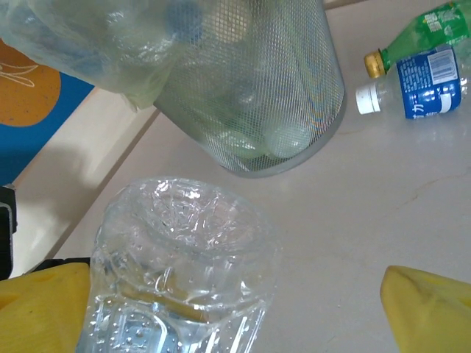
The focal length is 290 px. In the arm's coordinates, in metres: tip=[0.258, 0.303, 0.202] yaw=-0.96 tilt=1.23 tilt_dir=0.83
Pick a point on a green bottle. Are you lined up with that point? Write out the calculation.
Green bottle: pixel (444, 25)
Spot straight below the gripper: below the image
Error right in the image ≈ 0.163 m
Error up in the image ≈ 0.270 m
Image right, in the arm's axes = (cos(yaw), sin(yaw)) = (cos(-0.96), sin(-0.96)) = (0.574, -0.819)
Image up, in the arm's axes = (-sin(yaw), cos(yaw)) = (0.819, 0.574)
Move = error right · image right + error up · image up = 0.163 · (0.574, -0.819) + 0.270 · (0.819, 0.574) = (0.315, 0.021) m
New position = tip + move = (0.258, 0.303) + (0.315, 0.021) = (0.573, 0.324) m
Distance to move = √(0.315² + 0.021²) = 0.316 m
Lined up (within 0.02 m)? 0.316 ≥ 0.02, so no
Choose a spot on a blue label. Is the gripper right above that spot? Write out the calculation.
Blue label: pixel (429, 75)
Spot straight below the gripper: below the image
Error right in the image ≈ 0.127 m
Error up in the image ≈ 0.207 m
Image right, in the arm's axes = (cos(yaw), sin(yaw)) = (cos(-0.96), sin(-0.96)) = (0.574, -0.819)
Image up, in the arm's axes = (-sin(yaw), cos(yaw)) = (0.819, 0.574)
Move = error right · image right + error up · image up = 0.127 · (0.574, -0.819) + 0.207 · (0.819, 0.574) = (0.242, 0.015) m
New position = tip + move = (0.258, 0.303) + (0.242, 0.015) = (0.500, 0.318) m
Distance to move = √(0.242² + 0.015²) = 0.242 m
Lined up (within 0.02 m)? 0.242 ≥ 0.02, so no
